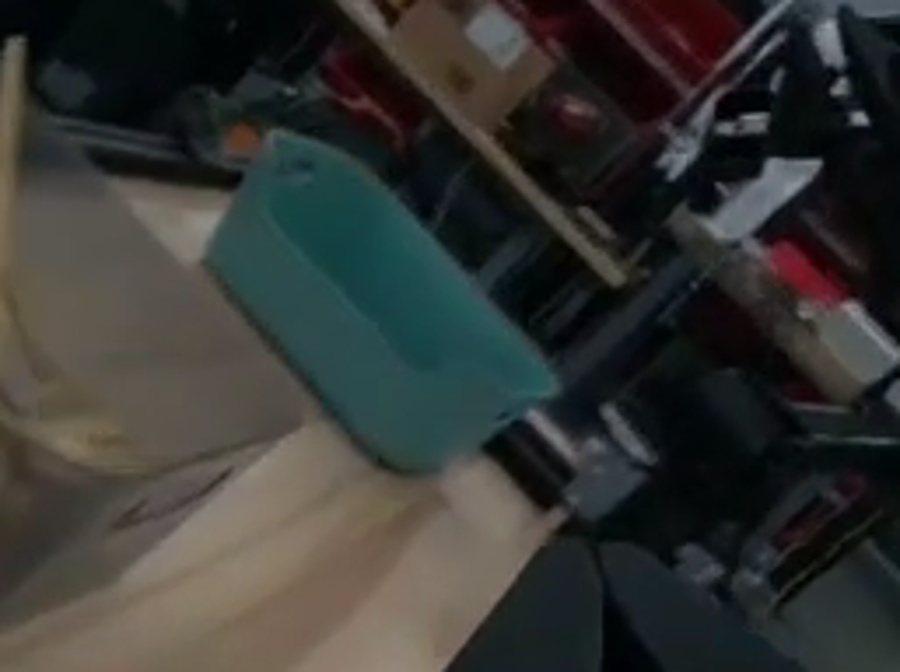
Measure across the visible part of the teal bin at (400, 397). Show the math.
Actual span ≈ 18.9 cm
Edge pixels: (246, 179), (485, 436)
Apparent span = sqrt((485 - 246)^2 + (436 - 179)^2) = 351 px
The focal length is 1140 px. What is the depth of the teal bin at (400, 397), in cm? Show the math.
Distance from the camera = focal length * actual span / apparent span = 1140 * 18.9 / 351 = 61.4 cm
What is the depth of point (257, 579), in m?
0.440
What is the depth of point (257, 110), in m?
2.678
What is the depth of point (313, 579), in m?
0.470
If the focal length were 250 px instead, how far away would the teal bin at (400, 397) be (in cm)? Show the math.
Distance from the camera = focal length * actual span / apparent span = 250 * 18.9 / 351 = 13.5 cm
